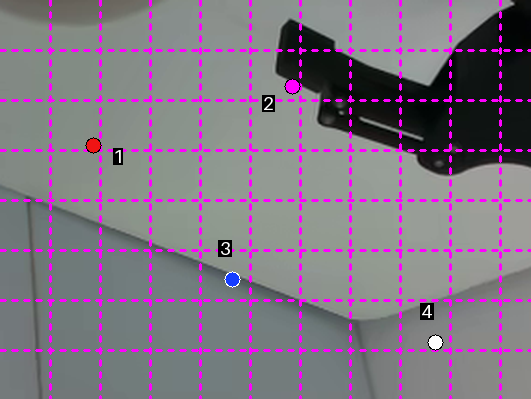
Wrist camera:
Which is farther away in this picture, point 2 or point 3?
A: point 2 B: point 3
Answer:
B
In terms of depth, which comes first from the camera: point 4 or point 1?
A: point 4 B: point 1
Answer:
B
